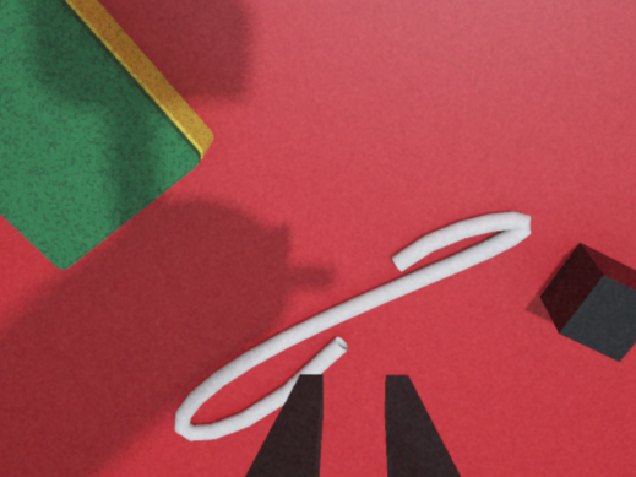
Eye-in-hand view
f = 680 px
<question>Which of the cube at (x=601, y=302) or the point at (x=284, y=358) is the shorter distance from the camera?</question>
<answer>the cube at (x=601, y=302)</answer>
<question>how far the sponge at (x=56, y=106) from the cube at (x=601, y=302)
Give it in centimetres.</question>
<answer>~19.1 cm</answer>
<question>Where along the depth axis is the sponge at (x=56, y=106), counting from the camera? Give it in centimetres.</question>
<answer>~21.1 cm</answer>
<question>Camera-to-point at (x=547, y=278) range? Give it in centimetres.</question>
<answer>~26.2 cm</answer>
<question>Which is closer: the point at (x=110, y=188), the point at (x=298, y=234)?</question>
<answer>the point at (x=110, y=188)</answer>
